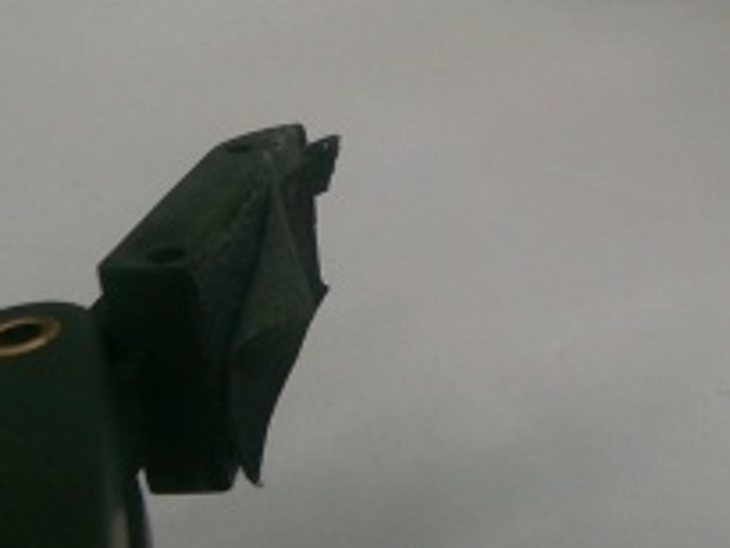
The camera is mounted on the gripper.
The distance from the camera to the surface at x=80, y=190 comes out to 200 mm.
The distance from the camera to the surface at x=713, y=460 is 153 mm.
Looking through the camera, the surface at x=73, y=208 is about 196 mm away.
The surface at x=689, y=439 sits 157 mm from the camera.
Relative to the camera, the surface at x=247, y=517 sits at a depth of 147 mm.
The distance from the surface at x=80, y=190 to the surface at x=247, y=517 is 96 mm.
The straight-line distance between the surface at x=73, y=208 and the surface at x=254, y=97 is 59 mm.
Seen from the camera, the surface at x=254, y=97 lies at a depth of 227 mm.
